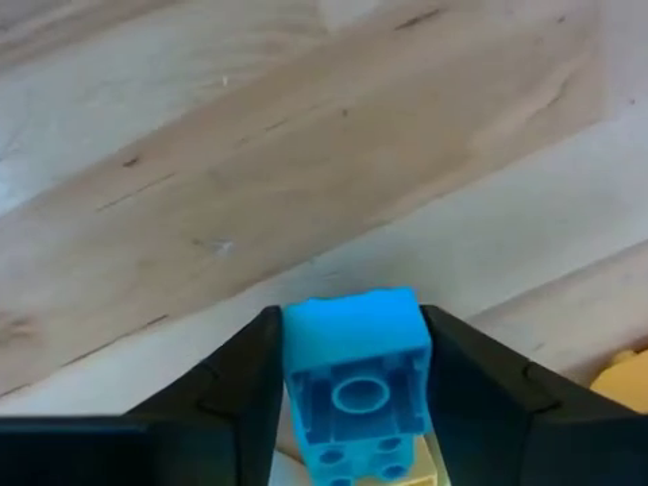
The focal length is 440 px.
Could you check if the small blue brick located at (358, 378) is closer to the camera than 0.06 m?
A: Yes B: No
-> B
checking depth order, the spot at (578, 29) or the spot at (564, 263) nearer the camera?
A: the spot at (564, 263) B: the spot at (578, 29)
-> B
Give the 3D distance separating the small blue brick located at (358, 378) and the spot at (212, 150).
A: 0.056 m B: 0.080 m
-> A
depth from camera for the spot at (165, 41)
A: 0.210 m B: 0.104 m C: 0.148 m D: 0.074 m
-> D
